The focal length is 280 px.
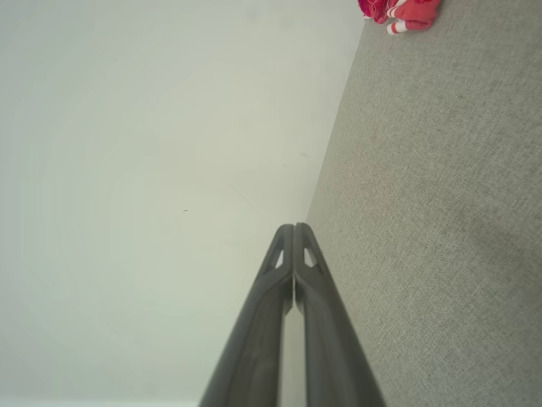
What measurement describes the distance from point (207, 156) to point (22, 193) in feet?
1.262

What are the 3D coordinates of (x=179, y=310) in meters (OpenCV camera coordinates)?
(-0.246, 0.289, 0.760)

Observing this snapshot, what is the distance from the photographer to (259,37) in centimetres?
53.7

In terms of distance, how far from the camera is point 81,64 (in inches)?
22.21

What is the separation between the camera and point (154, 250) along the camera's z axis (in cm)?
71.9

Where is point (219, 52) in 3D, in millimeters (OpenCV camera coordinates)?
(-94, -282, 552)

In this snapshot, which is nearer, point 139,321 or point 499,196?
point 499,196

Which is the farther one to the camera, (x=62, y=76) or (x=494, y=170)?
(x=62, y=76)

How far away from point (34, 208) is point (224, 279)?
44.4 centimetres

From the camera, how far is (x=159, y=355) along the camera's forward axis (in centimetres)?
78.6

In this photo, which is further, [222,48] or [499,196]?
[222,48]

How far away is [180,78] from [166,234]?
1.181 ft

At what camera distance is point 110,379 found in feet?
2.613

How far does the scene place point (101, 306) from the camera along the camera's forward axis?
0.735 metres

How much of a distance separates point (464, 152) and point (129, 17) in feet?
1.955

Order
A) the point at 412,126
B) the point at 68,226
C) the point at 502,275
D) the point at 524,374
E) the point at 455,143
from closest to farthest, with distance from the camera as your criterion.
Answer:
1. the point at 524,374
2. the point at 502,275
3. the point at 455,143
4. the point at 412,126
5. the point at 68,226

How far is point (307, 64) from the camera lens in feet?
1.806

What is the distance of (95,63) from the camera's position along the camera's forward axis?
0.563m

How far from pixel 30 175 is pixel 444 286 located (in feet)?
2.466

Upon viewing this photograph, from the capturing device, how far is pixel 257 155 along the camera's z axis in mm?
631

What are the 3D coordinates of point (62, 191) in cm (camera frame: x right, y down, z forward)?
(-43.4, -2.4, 62.9)

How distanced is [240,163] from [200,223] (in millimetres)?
186

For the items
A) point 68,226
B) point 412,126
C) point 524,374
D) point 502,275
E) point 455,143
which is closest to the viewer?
point 524,374
